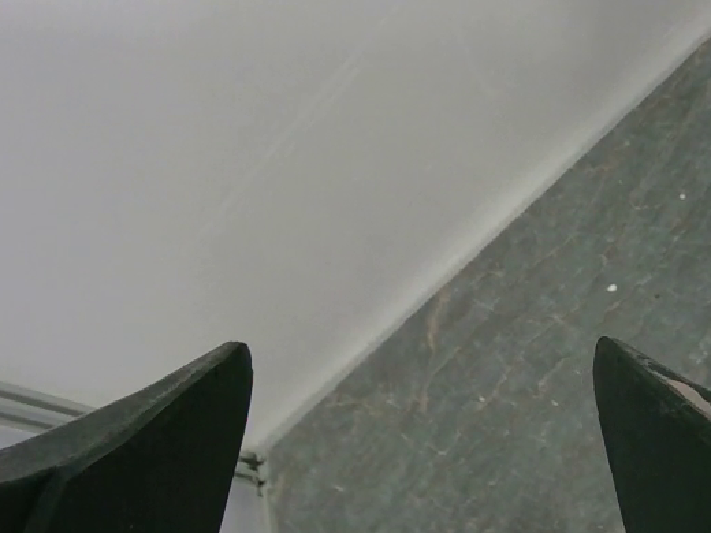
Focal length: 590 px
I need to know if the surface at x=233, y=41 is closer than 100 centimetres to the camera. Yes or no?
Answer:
yes
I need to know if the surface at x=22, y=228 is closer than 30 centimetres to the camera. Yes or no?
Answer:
no
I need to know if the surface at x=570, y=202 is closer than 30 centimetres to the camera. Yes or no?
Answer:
no
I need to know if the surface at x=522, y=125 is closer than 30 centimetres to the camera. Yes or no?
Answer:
no
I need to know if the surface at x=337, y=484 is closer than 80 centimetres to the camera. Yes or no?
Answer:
yes
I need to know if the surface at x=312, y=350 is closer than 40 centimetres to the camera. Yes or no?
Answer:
no
